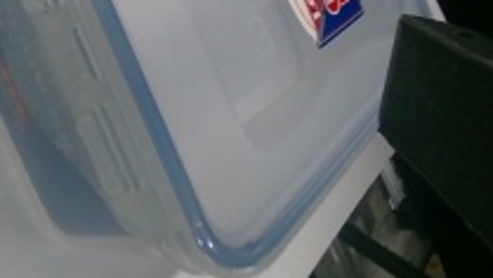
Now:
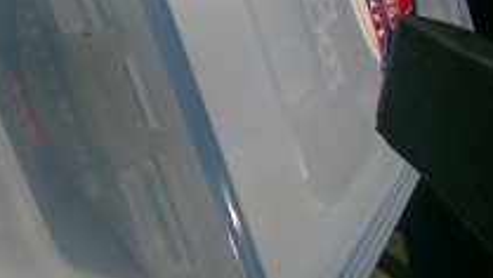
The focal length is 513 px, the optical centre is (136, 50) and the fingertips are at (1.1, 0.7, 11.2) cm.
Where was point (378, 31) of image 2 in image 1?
[313, 14]
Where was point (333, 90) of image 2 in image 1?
[265, 59]
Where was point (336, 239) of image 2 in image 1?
[273, 181]
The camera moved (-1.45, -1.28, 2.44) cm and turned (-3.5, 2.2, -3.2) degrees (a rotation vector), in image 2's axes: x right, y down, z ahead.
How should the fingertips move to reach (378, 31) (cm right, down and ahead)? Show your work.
Same point in image 1: (313, 14)
Lens distortion: small
Without the rotation = (313, 14) rotated by (3.5, -2.2, 3.2) degrees = (295, -8)
Parallax in x = 295 - 378 = -83 px
Pixels from centre = 295 - 136 = 159 px
Depth = (focal length * move right - pixels from centre * move ahead) / parallax = (513 * (-1.45) - 159 * 2.44) / (-83) = (-743.85 - 387.96) / (-83) = -1131.81 / (-83) = 13.6 cm
Right of the camera = (x - centre x) * depth / focal length = (378 - 136) * 13.6 / 513 = 6.4 cm
Down from the camera = (y - centre y) * depth / focal length = (31 - 50) * 13.6 / 513 = -0.5 cm
From the fingertips = (right, down, depth) - fingertips = (6.4, -0.5, 13.6) - (1.1, 0.7, 11.2) = (5.3, -1.2, 2.4) cm
Between the fingers? no
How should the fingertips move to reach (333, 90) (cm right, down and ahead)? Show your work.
Same point in image 1: (265, 59)
Lens distortion: small
Without the rotation = (265, 59) rotated by (3.5, -2.2, 3.2) degrees = (244, 34)
Parallax in x = 244 - 333 = -89 px
Pixels from centre = 244 - 136 = 108 px
Depth = (focal length * move right - pixels from centre * move ahead) / parallax = (513 * (-1.45) - 108 * 2.44) / (-89) = (-743.85 - 263.52) / (-89) = -1007.37 / (-89) = 11.3 cm
Right of the camera = (x - centre x) * depth / focal length = (333 - 136) * 11.3 / 513 = 4.3 cm
Down from the camera = (y - centre y) * depth / focal length = (90 - 50) * 11.3 / 513 = 0.9 cm
From the fingertips = (right, down, depth) - fingertips = (4.3, 0.9, 11.3) - (1.1, 0.7, 11.2) = (3.2, 0.2, 0.1) cm
Between the fingers? maybe
